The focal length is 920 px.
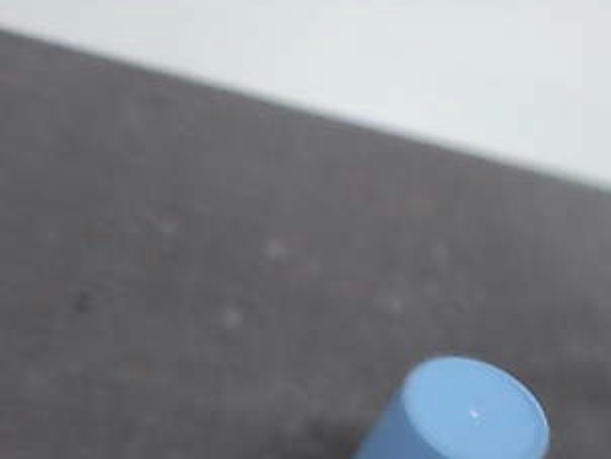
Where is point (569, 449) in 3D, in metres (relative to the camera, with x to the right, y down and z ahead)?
(0.145, 0.121, 0.488)

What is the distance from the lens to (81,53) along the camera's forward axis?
2.359ft

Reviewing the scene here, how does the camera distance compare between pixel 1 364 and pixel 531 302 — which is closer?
pixel 1 364

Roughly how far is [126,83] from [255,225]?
0.178 meters

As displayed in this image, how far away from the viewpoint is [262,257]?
1.854 ft

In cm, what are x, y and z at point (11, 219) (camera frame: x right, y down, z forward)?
(-16.4, -0.5, 53.9)

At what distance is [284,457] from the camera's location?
1.445ft

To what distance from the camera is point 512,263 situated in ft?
2.052

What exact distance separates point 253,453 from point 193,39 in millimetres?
377

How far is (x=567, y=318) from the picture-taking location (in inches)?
23.15

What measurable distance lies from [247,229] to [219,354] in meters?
0.119

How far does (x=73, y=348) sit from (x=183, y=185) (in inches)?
6.64

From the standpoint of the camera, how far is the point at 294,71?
2.376ft

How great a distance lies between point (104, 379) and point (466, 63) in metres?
0.392

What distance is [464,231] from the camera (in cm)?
64.6

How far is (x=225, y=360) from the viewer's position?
484mm

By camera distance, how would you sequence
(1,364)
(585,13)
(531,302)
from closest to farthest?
(1,364) < (531,302) < (585,13)

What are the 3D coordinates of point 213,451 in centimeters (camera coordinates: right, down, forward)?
(-4.3, 10.5, 43.5)

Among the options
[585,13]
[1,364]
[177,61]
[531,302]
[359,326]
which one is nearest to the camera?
[1,364]

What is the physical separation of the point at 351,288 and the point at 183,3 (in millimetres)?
270

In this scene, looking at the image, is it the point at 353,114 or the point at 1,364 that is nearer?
the point at 1,364

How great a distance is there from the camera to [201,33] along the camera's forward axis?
71.2 cm

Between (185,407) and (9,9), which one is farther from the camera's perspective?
(9,9)
